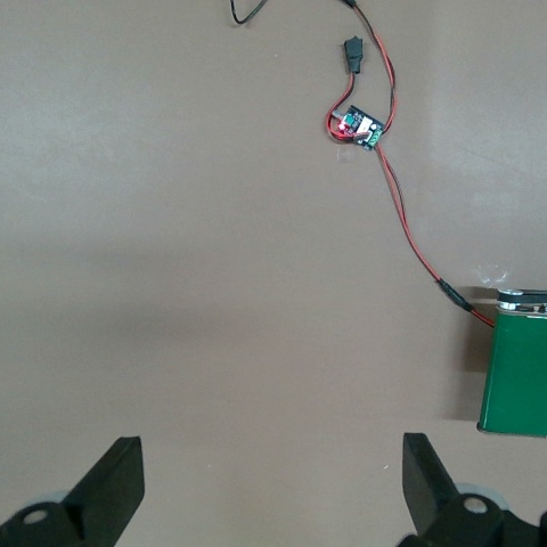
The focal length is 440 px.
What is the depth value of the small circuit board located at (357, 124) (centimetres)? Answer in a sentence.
The small circuit board located at (357, 124) lies at roughly 53.3 centimetres from the camera.

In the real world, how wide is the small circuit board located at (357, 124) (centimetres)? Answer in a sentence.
In reality, the small circuit board located at (357, 124) is 3.4 centimetres wide.

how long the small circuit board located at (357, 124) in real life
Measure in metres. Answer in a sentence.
The length of the small circuit board located at (357, 124) is about 0.051 metres.

